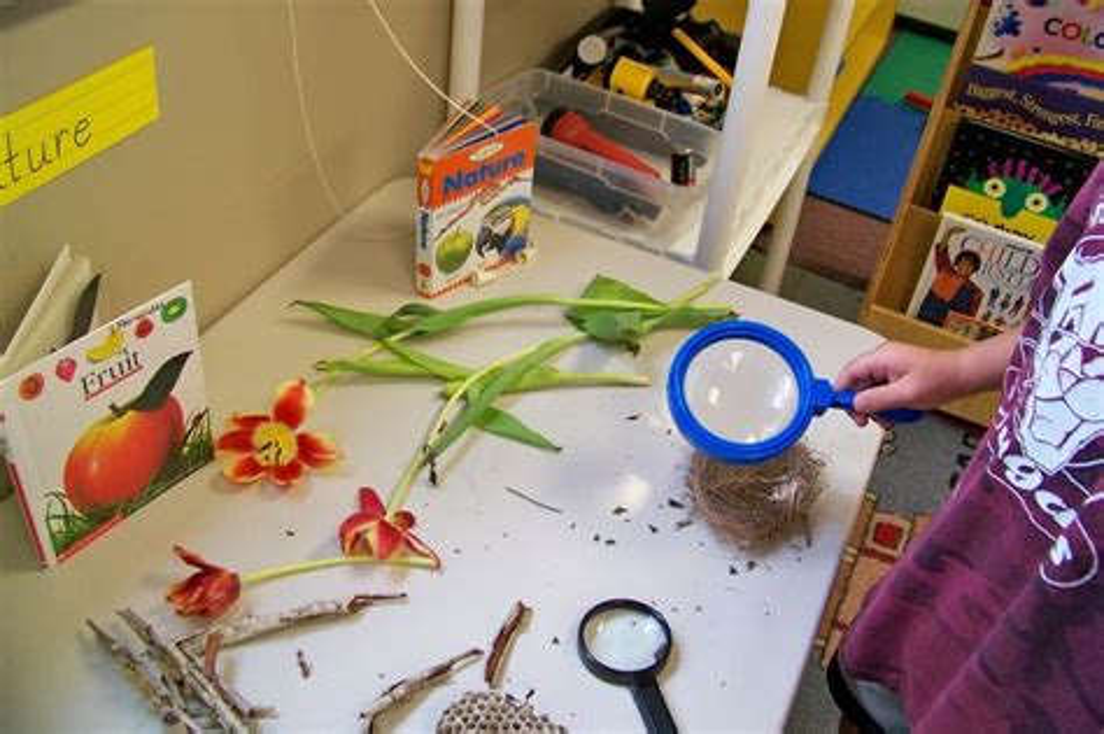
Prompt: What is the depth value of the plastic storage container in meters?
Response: 1.59m from the camera.

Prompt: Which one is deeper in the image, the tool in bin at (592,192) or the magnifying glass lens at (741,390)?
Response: It would be the tool in bin.

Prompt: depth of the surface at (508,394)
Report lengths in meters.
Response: Roughly 1.35m.

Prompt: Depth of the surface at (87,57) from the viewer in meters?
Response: It's about 1.16m away.

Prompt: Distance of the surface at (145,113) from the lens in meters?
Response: Looks like 1.22m.

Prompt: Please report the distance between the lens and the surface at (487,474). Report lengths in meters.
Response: Its depth is about 1.28m.

